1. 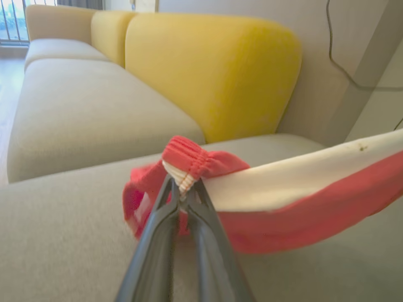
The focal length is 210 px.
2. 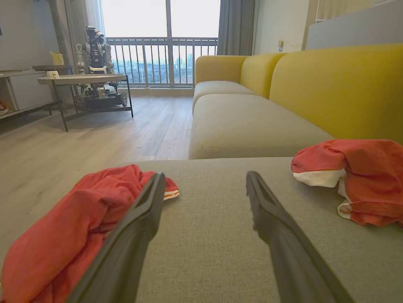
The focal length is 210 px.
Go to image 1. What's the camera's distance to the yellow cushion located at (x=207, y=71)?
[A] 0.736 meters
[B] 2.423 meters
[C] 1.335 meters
A
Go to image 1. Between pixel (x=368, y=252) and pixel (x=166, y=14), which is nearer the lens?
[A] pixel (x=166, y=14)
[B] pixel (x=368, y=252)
B
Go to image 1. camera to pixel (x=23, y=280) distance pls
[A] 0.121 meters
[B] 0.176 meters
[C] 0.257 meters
B
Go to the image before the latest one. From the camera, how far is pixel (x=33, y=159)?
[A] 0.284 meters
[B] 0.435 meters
B
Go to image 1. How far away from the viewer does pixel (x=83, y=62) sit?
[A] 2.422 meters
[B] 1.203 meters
B
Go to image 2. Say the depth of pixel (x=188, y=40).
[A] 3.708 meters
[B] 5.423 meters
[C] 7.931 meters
A
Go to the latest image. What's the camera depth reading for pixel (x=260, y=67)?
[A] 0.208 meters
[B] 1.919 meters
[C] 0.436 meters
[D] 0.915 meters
B
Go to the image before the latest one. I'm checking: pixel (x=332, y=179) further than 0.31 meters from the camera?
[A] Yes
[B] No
B
